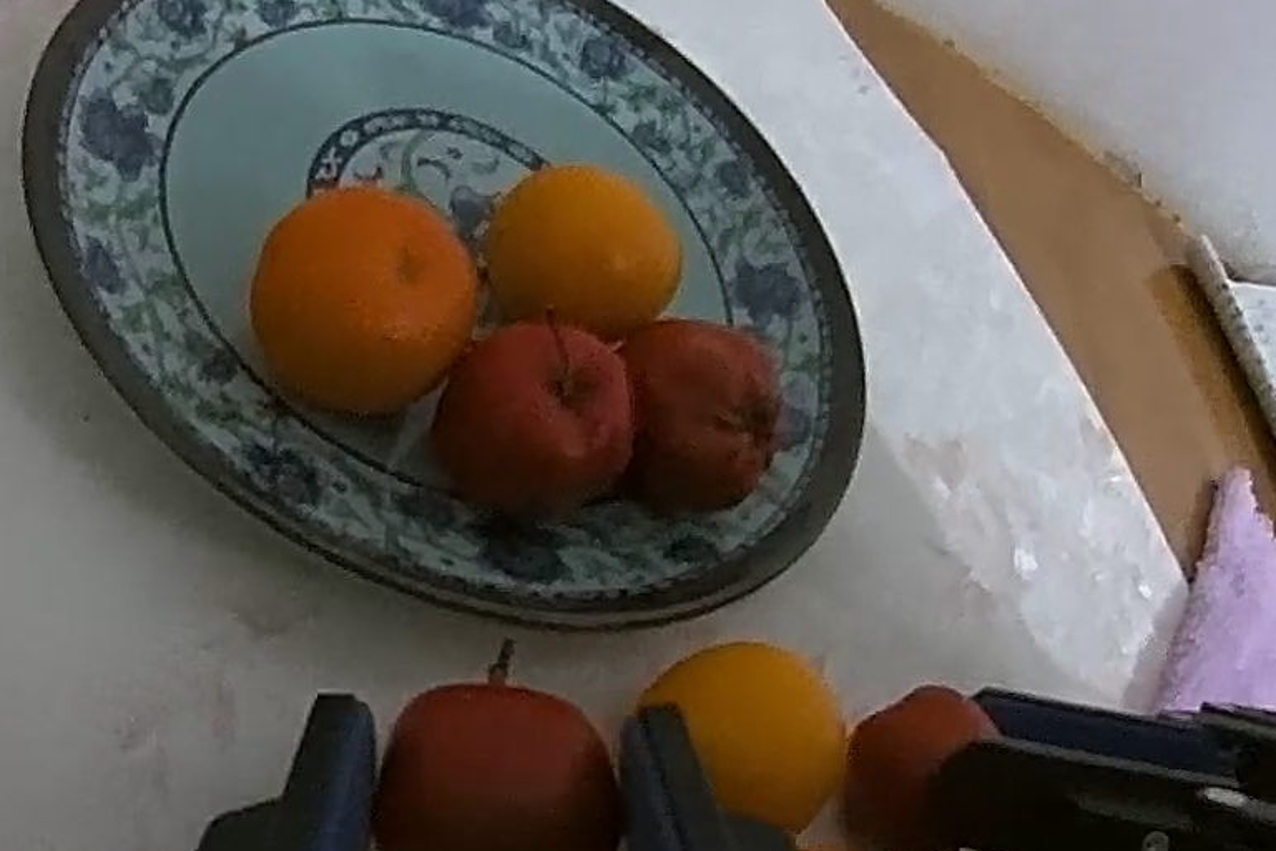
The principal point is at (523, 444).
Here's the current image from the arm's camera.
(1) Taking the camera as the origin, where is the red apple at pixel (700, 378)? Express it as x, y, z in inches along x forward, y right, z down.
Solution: 6.5, 1.4, -0.6
